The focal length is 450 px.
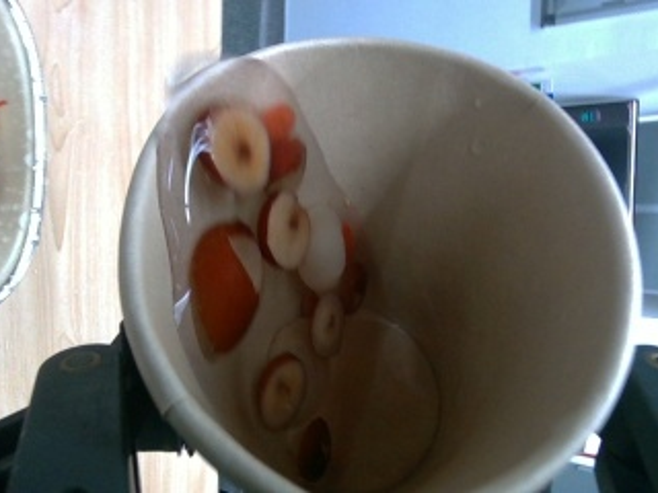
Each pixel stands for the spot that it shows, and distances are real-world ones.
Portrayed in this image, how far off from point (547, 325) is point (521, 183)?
2.9 cm

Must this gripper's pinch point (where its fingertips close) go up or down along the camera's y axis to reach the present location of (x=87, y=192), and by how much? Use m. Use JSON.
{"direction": "up", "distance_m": 0.051}

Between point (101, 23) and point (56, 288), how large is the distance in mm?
210

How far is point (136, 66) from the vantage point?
0.376 meters

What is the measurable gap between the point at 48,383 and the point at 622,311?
0.282ft

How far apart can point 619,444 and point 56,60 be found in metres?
0.377

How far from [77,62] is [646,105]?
1920mm

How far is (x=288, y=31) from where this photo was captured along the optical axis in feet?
5.251

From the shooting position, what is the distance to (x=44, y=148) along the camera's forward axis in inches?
6.95

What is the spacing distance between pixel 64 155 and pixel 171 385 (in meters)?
0.325

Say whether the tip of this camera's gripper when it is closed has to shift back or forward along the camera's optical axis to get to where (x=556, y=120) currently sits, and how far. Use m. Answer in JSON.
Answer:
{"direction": "back", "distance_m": 0.026}

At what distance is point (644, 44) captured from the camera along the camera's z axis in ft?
3.996

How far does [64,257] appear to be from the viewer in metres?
0.321

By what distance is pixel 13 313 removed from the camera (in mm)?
288

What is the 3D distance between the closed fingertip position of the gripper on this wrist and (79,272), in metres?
0.294

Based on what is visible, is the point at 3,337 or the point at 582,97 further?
the point at 582,97

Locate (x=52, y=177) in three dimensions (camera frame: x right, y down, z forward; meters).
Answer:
(-0.200, -0.050, 0.311)

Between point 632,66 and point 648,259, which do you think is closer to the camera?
point 632,66

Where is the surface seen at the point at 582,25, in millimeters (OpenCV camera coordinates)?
(702, -612, 1265)

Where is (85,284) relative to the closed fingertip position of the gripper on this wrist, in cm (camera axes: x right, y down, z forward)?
(-19.3, 2.1, 22.5)

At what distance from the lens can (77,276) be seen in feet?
1.087

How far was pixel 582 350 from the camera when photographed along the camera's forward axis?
0.240 ft

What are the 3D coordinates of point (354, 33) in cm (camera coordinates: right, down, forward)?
(8.5, -71.3, 149.7)

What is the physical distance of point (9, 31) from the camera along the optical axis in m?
0.167

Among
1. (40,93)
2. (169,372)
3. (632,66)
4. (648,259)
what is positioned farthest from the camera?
(648,259)

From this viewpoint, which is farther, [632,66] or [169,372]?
[632,66]

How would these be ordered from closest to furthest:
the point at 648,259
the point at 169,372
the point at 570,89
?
the point at 169,372 < the point at 570,89 < the point at 648,259
